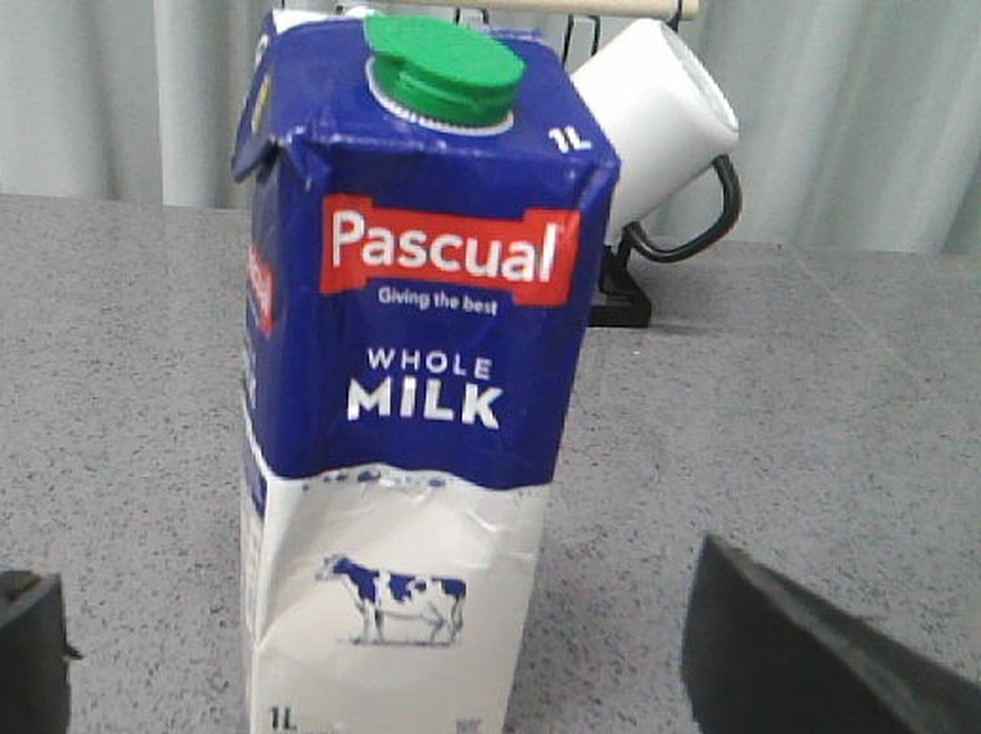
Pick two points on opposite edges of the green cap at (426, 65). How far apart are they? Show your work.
Actual span ~ 3.1 cm
Endpoints: (370, 46), (515, 95)
Span in the image = sqrt((515 - 370)**2 + (95 - 46)**2) = 153 px
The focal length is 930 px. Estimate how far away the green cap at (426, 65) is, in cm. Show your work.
Distance from the camera = focal length * actual span / span in the image = 930 * 3.1 / 153 = 18.8 cm
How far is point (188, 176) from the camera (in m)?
0.68
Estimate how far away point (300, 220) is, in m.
0.19
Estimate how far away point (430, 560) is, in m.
0.23
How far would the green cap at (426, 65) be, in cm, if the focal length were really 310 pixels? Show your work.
Distance from the camera = focal length * actual span / span in the image = 310 * 3.1 / 153 = 6.3 cm
